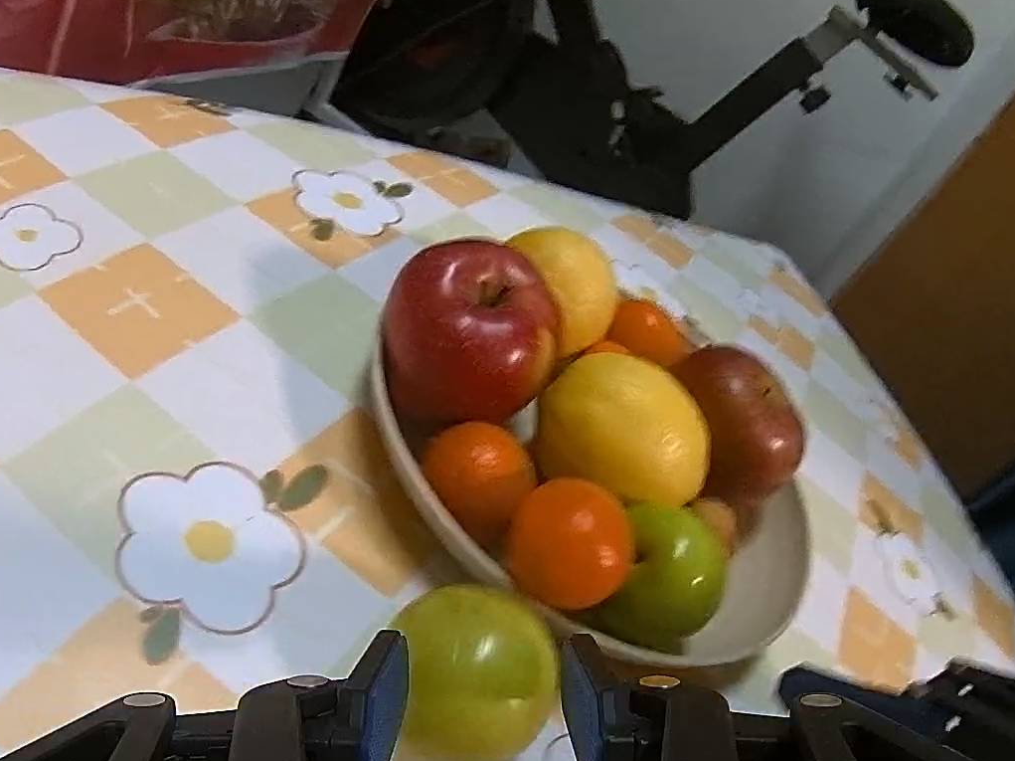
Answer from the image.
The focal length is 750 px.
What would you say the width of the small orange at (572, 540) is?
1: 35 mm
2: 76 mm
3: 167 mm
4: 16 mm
1
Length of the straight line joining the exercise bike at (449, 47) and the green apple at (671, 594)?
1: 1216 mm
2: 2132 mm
1
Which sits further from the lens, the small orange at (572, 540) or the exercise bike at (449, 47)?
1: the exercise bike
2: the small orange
1
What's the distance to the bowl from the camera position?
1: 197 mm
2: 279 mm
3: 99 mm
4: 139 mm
2
